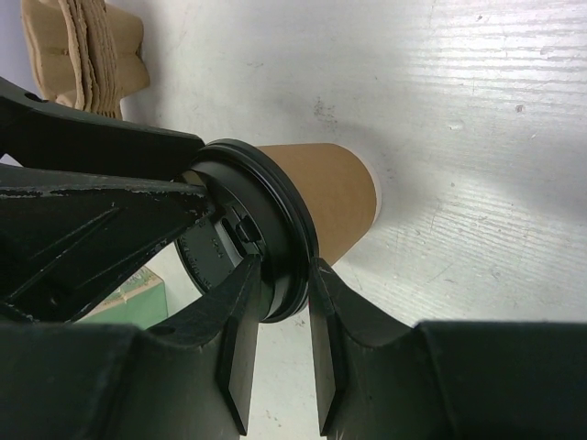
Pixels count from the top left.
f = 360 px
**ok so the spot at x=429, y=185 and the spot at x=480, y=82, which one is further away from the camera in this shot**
The spot at x=429, y=185.

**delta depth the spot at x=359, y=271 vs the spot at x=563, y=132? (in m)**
0.095 metres.

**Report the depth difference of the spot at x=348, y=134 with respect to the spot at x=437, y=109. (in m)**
Around 0.039 metres deeper.

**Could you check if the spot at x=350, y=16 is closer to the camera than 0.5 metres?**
Yes

